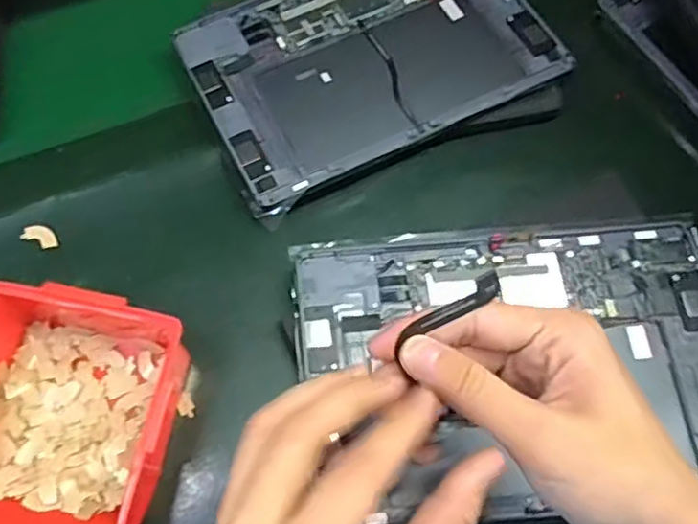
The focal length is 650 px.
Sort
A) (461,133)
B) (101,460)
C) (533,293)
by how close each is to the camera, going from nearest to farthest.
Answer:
(101,460) < (533,293) < (461,133)

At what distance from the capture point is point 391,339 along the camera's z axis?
10.98 inches

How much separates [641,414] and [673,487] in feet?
0.096

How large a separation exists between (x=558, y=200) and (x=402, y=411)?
0.266 m

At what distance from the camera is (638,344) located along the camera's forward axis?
1.359 feet

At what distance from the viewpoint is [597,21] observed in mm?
514

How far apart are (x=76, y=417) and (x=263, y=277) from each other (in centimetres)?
14.8

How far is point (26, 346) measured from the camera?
0.396 meters

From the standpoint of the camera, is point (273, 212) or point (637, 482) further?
point (273, 212)

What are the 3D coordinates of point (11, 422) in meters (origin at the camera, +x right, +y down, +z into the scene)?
(-0.203, 0.097, 0.373)

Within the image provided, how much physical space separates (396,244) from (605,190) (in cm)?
15.4

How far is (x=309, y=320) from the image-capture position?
40.0 cm

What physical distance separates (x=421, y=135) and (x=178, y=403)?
0.246 m

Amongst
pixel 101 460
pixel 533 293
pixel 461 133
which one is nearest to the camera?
pixel 101 460

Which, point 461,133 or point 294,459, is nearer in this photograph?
point 294,459

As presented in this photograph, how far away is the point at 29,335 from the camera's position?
0.399 metres

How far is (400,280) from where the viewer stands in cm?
41.4

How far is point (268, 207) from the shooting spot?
1.399 feet

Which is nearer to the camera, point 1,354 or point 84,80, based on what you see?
point 1,354

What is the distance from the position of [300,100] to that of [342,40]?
0.060 m

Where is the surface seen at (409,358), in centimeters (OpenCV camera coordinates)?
(2.4, 4.0, 27.2)

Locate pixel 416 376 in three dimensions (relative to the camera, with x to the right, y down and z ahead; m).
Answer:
(0.027, 0.048, 0.272)

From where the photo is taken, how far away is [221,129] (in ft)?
1.458
